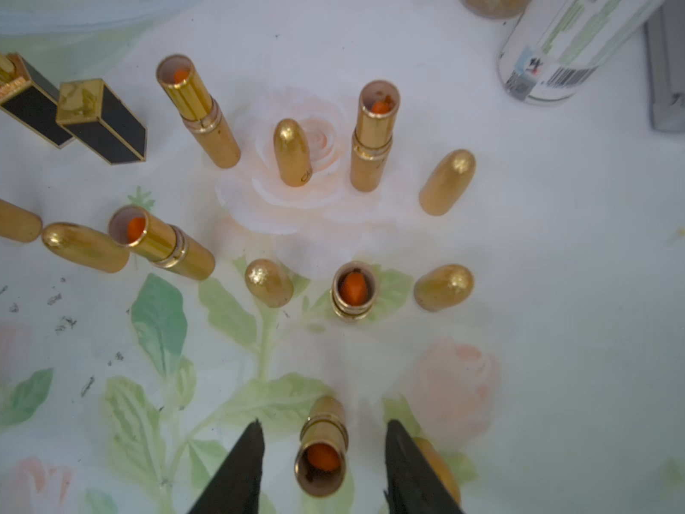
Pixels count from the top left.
- Which is the more distant of the spot at (136,34) and the spot at (156,208)?
- The spot at (136,34) sits farther back.
- So how far away from us is the spot at (423,435) in this picture?
- Estimated at 14.4 cm.
- camera to the spot at (620,94) distance pls
- 18.9 cm from the camera.
